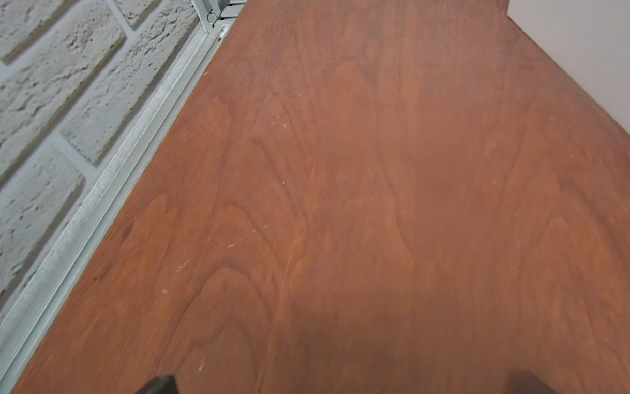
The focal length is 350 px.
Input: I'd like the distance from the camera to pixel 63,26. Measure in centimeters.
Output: 27.0
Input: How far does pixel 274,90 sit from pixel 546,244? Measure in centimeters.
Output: 21.6
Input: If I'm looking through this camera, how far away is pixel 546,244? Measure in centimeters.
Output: 15.9
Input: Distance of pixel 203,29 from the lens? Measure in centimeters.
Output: 39.1
